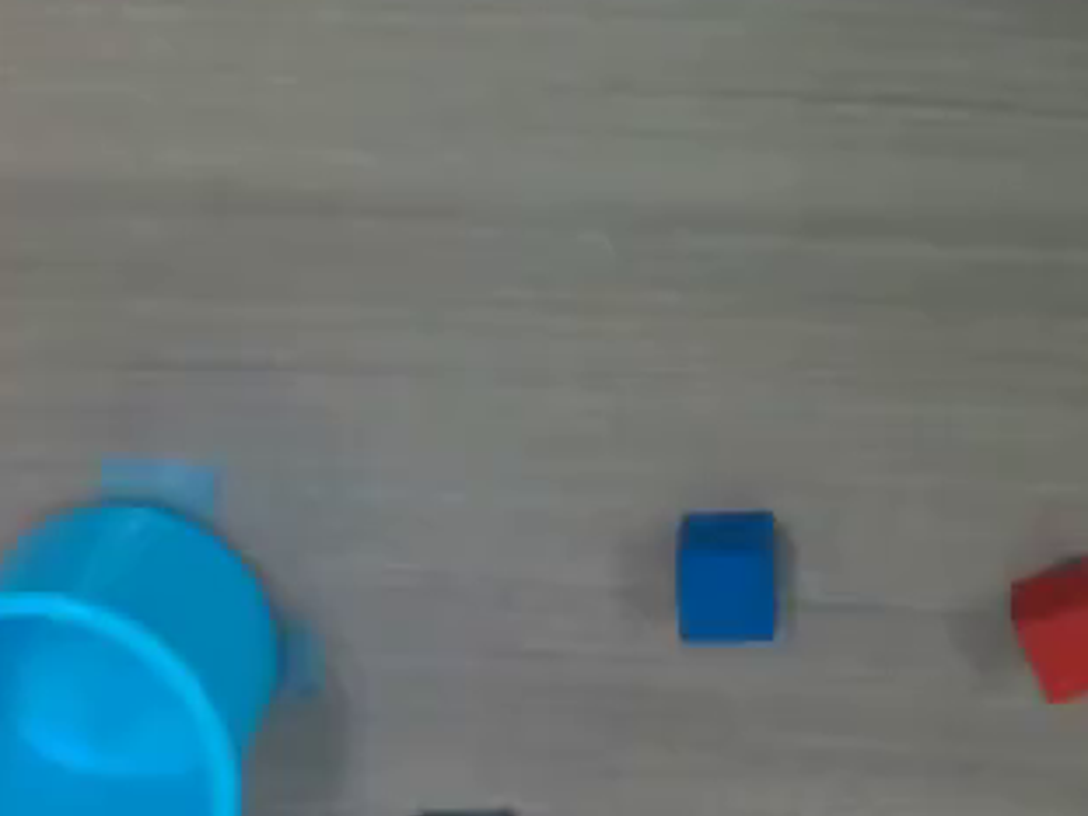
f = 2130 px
Prompt: If the image were rotated 180 degrees in its own plane, which side of the blue cube at (732,551) would the light blue cup be on, left or right?
Response: right

Prompt: Using only one horizontal arrow key, which one, right or left, walks a crosshair from the light blue cup onto the blue cube at (732,551)?
Response: right

